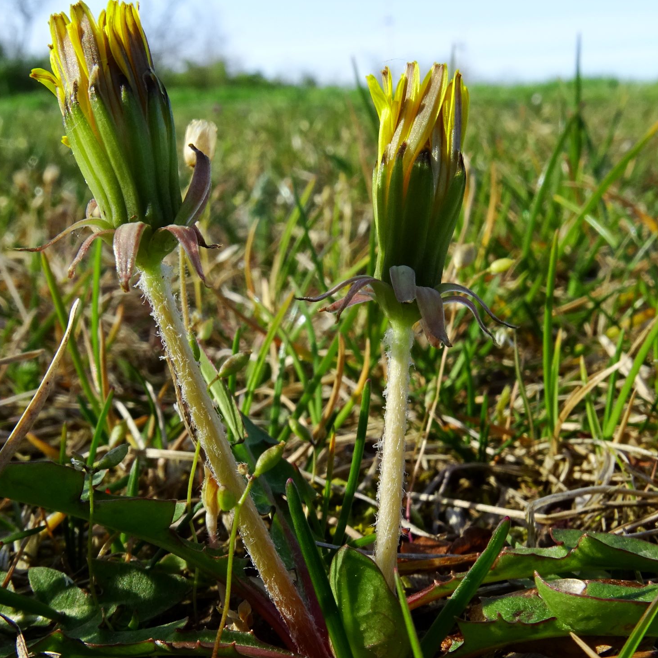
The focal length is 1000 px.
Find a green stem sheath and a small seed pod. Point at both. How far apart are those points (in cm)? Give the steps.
Green stem sheath: at (221, 453), depth ≈ 10.1 cm
Small seed pod: at (211, 505), depth ≈ 10.5 cm
Offset in the image plane ≈ 0.6 cm
Depth offset = 10.5 - 10.1 = 0.4 cm
Distance = √(offset in the image plane² + depth offset²) = √(0.6² + 0.4²) = 0.7 cm
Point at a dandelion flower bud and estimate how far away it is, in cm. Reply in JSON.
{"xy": [418, 169], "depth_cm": 9.2}
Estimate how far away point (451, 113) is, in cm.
9.1
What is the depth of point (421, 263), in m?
0.094
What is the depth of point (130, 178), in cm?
9.1
